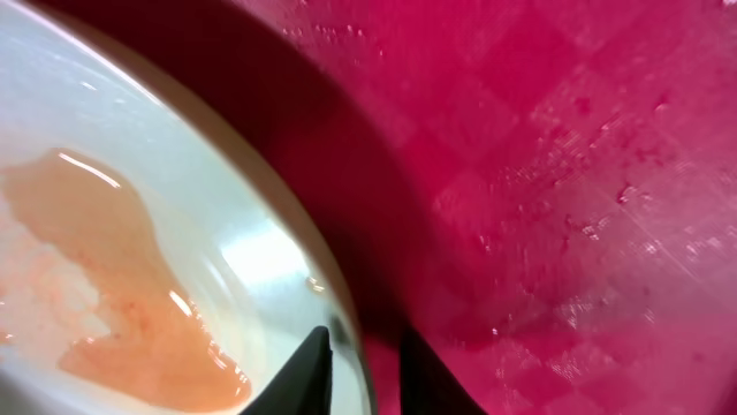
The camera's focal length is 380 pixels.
TCP correction for the plate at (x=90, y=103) ... 5.6 centimetres left, 5.9 centimetres up
